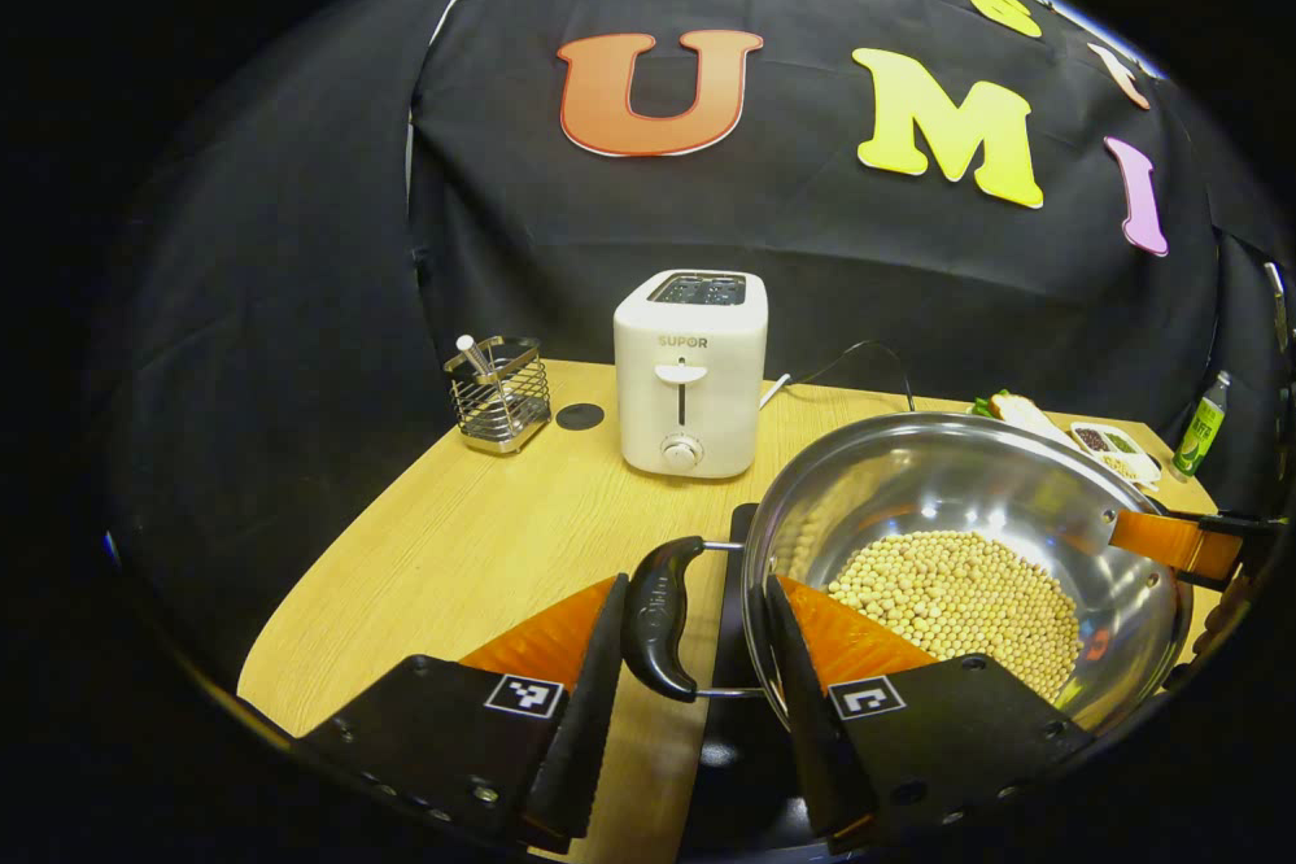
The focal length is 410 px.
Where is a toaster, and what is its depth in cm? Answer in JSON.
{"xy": [693, 314], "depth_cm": 29.3}
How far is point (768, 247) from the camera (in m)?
0.548
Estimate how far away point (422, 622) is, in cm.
18.3
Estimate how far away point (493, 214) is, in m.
0.507
